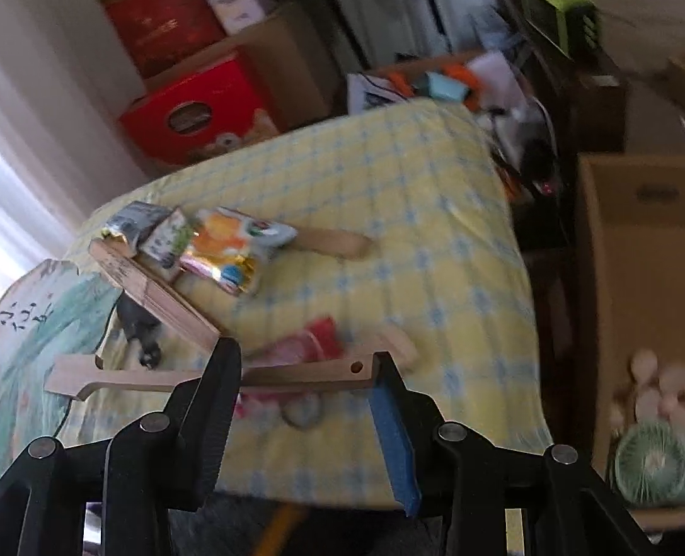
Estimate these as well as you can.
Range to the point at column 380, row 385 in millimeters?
roughly 106 mm
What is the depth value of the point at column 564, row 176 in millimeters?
roughly 481 mm
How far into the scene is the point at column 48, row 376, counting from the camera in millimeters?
roughly 174 mm
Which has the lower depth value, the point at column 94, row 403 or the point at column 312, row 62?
the point at column 94, row 403
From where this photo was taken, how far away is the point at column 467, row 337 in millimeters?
roughly 224 mm
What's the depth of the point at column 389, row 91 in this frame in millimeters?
roughly 737 mm
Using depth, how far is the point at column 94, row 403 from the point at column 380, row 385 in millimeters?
roughly 310 mm
